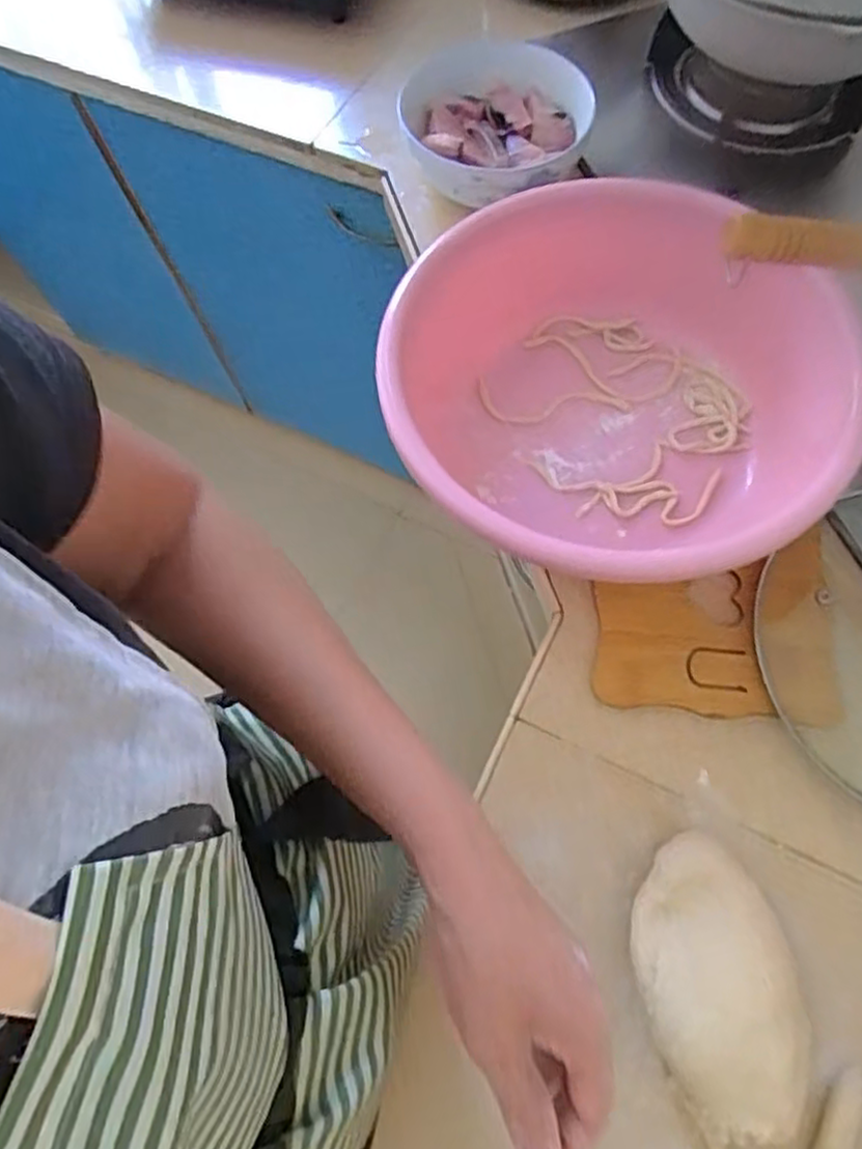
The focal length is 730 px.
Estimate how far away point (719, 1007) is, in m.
0.364
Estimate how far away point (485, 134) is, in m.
0.635
